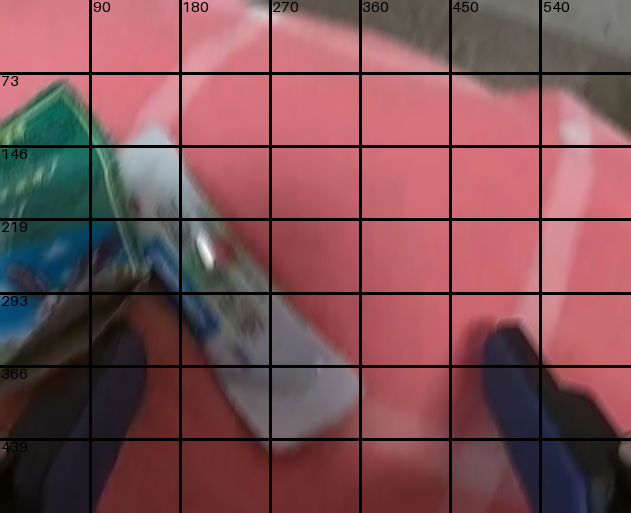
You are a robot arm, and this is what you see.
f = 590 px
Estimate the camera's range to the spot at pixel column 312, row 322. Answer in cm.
11.9 centimetres
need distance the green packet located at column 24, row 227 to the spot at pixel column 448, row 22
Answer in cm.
90.5 centimetres
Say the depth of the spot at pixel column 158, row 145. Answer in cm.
13.9 centimetres
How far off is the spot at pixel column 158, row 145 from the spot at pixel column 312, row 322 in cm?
5.9 centimetres
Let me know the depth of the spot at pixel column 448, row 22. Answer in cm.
89.3 centimetres
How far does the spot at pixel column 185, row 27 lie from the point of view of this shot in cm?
16.2 centimetres
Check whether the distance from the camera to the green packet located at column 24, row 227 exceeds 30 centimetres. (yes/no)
no
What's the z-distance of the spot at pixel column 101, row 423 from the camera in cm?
8.8 centimetres
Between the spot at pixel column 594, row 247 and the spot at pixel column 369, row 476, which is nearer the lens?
the spot at pixel column 369, row 476
